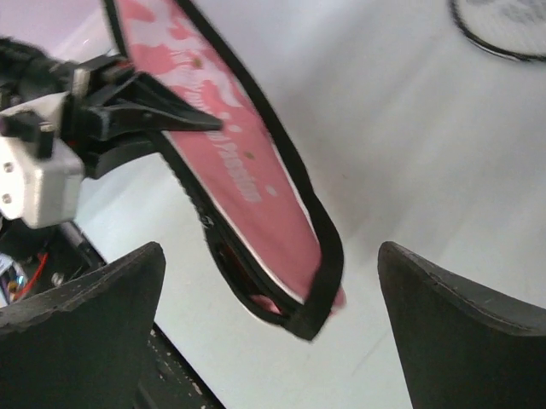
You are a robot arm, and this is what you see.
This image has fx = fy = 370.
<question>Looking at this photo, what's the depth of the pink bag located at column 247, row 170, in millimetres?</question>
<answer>The depth of the pink bag located at column 247, row 170 is 290mm.</answer>
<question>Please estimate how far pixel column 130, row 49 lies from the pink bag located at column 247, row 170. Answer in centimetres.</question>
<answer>As the crow flies, pixel column 130, row 49 to the pink bag located at column 247, row 170 is 14.4cm.</answer>
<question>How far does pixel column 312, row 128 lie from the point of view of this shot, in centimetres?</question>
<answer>Pixel column 312, row 128 appears at a camera distance of 43.0cm.</answer>
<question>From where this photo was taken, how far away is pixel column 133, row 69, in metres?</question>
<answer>Looking through the camera, pixel column 133, row 69 is about 0.283m away.</answer>
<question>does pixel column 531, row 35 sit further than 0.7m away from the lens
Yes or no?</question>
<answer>no</answer>
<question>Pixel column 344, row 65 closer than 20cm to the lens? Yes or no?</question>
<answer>no</answer>
